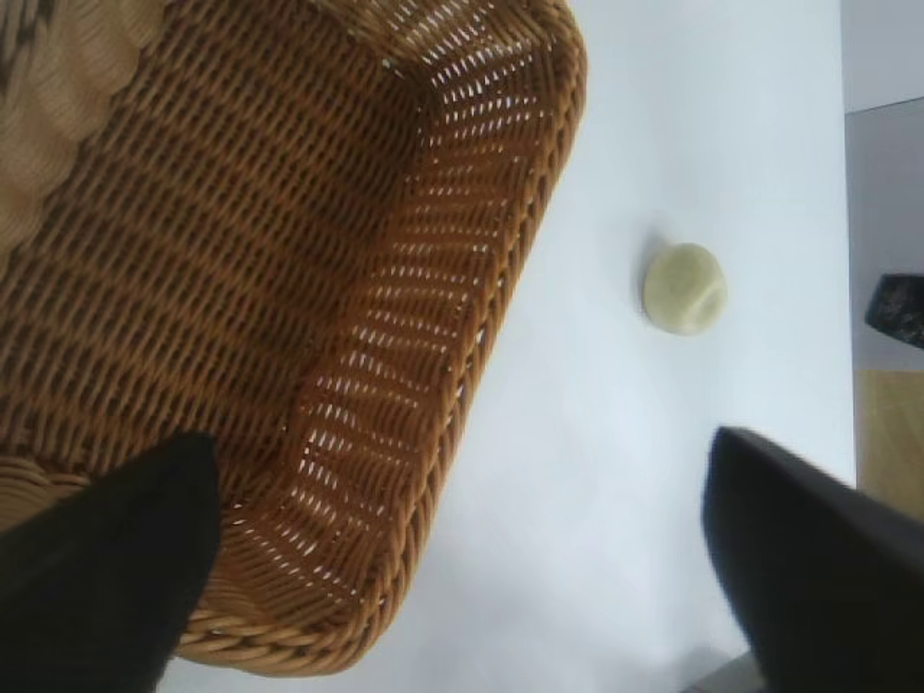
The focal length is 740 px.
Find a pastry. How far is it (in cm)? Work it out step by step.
Position in the image: (683, 286)
Edges: (685, 244), (685, 334)
Apparent size = 334 - 244 = 90 px
Physical size ~ 6.1 cm
Depth = focal length * physical size / apparent size = 740 * 6.1 / 90 = 50.2 cm
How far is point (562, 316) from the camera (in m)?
0.457
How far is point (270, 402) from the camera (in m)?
0.318
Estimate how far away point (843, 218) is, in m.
0.693
